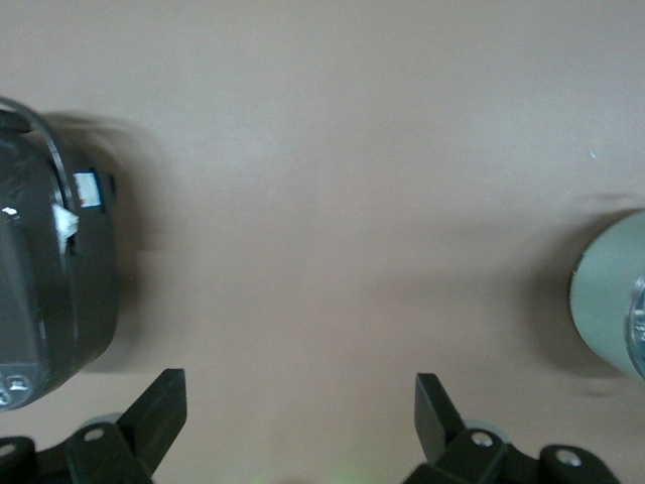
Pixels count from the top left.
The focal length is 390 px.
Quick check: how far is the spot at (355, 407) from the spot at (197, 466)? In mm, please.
300 mm.
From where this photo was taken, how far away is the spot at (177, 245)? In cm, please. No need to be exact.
61 cm.
